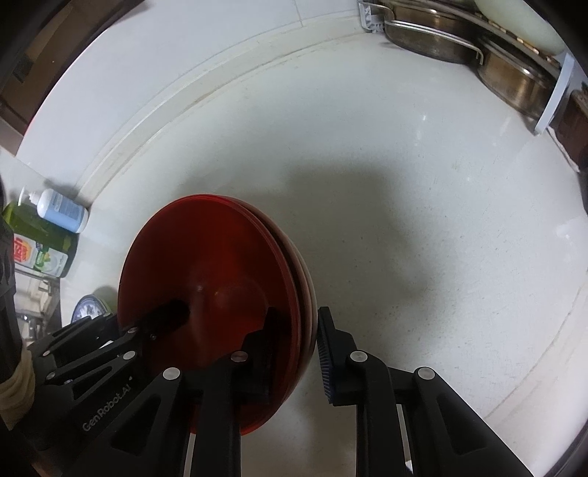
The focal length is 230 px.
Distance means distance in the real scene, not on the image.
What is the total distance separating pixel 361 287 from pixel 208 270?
10.8 centimetres

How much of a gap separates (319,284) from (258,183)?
0.115 meters

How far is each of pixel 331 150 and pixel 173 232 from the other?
0.161 meters

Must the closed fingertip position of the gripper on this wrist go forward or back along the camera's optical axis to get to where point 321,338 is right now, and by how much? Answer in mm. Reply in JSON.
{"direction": "back", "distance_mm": 36}

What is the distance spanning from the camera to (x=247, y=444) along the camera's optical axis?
0.140m

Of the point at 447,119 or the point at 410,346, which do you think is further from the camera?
the point at 447,119

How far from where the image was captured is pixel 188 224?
0.118m

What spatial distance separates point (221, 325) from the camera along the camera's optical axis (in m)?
0.140

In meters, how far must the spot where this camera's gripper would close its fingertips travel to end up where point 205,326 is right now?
0.066

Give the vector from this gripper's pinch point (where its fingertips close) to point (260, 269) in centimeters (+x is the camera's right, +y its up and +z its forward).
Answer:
(-2.2, 2.7, 0.0)

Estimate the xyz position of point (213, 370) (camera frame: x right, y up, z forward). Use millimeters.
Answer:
(-28, -40, 66)

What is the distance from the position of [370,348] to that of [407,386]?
0.288 ft

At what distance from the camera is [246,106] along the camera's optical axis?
0.261 meters

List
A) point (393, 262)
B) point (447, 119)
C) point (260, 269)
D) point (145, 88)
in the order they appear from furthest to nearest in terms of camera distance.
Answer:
point (145, 88) > point (447, 119) > point (393, 262) > point (260, 269)

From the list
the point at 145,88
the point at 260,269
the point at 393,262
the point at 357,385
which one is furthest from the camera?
the point at 145,88

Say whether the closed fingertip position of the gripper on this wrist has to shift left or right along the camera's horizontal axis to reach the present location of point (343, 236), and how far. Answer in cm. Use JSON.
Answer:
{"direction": "right", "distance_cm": 3.5}

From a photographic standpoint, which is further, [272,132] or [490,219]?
[272,132]

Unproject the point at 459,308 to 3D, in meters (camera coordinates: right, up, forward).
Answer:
(0.123, -0.042, 0.135)

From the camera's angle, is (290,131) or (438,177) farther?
(290,131)

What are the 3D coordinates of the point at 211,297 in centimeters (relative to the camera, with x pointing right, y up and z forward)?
(-5.8, -3.0, 14.3)

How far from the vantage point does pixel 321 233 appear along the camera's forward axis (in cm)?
18.0

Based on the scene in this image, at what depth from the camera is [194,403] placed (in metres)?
0.061

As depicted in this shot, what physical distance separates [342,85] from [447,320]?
0.291 metres

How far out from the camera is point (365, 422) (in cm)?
4.6

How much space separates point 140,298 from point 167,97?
0.353 metres

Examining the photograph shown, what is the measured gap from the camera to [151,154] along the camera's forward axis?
0.293 metres

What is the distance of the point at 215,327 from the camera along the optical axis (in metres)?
0.140
